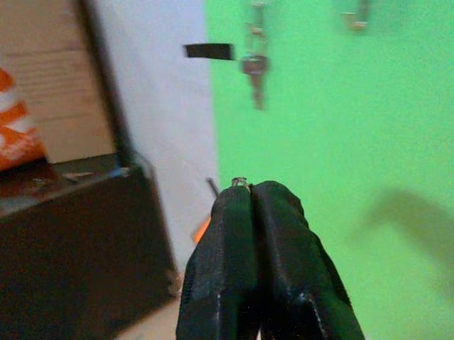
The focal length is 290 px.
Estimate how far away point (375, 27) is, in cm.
17.4
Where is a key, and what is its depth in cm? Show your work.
Pixel: (254, 65)
Edge pixels: (255, 55), (255, 103)
Size in pixels = 103 − 55 = 48 px
True size ≈ 4.6 cm
Distance from the camera = focal length × true size / size in pixels = 290 × 4.6 / 48 = 27.8 cm
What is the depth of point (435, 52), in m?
0.154
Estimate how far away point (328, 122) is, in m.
0.226
